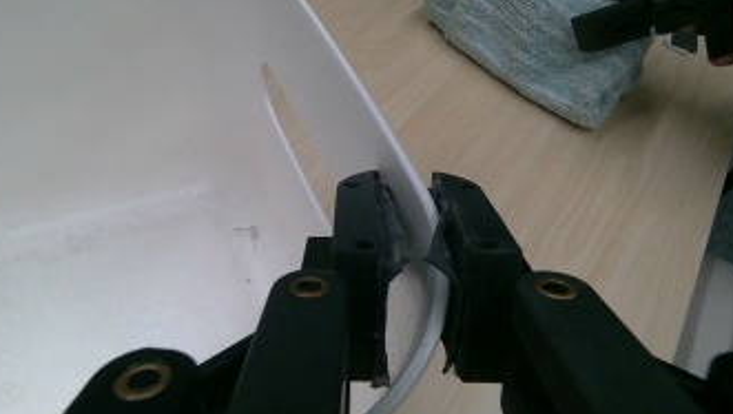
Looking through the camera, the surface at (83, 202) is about 23 cm away.
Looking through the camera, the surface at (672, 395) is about 5 cm away.
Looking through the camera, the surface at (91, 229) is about 23 cm away.
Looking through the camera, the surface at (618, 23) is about 28 cm away.
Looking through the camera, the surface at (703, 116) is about 35 cm away.
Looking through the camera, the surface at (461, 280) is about 8 cm away.
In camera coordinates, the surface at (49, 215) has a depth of 23 cm.
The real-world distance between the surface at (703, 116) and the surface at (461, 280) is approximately 36 cm.
